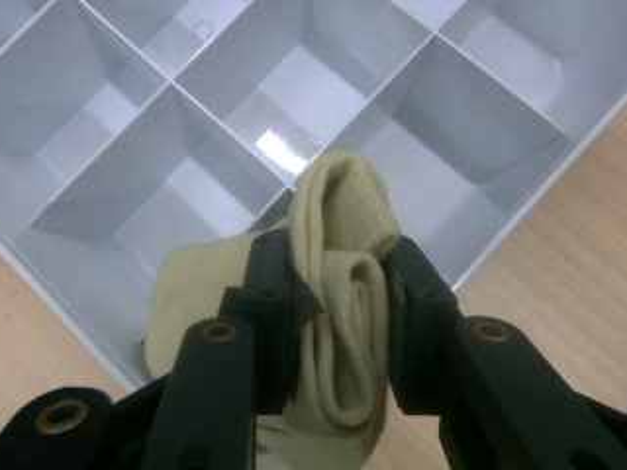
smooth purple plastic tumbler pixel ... Smooth purple plastic tumbler not found.
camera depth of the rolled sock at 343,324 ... 8.3 centimetres.
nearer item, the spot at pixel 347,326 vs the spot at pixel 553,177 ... The spot at pixel 347,326.
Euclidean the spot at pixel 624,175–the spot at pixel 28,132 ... 28.7 centimetres.
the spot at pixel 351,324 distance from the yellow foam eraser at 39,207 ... Not visible.
